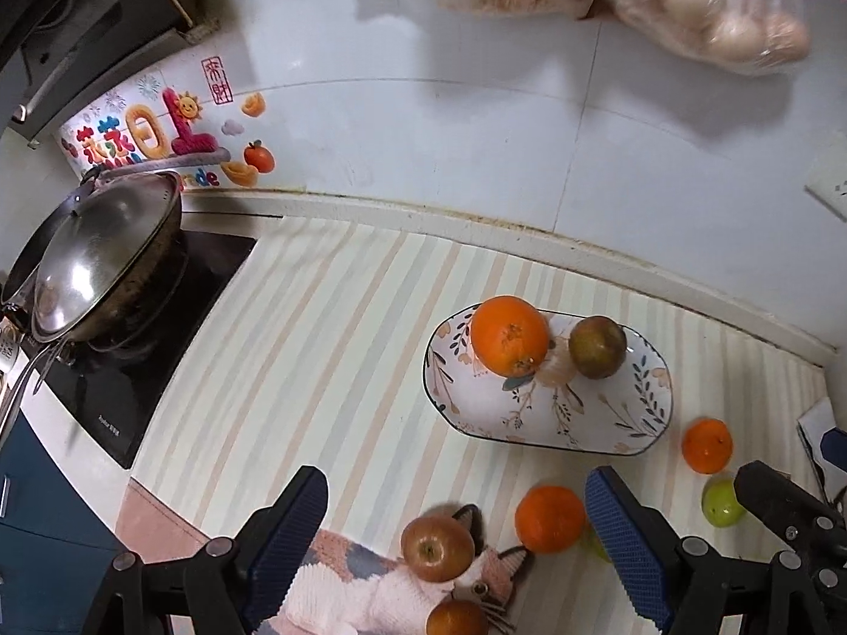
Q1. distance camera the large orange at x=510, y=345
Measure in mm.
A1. 336 millimetres

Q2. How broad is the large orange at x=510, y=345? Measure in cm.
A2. 8.1 centimetres

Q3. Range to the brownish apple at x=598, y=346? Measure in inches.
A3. 13.8 inches

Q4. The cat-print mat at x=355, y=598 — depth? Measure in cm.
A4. 29.5 centimetres

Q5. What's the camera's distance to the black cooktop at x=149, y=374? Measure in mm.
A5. 396 millimetres

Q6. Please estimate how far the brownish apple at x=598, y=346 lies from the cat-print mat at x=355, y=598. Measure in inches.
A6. 13.4 inches

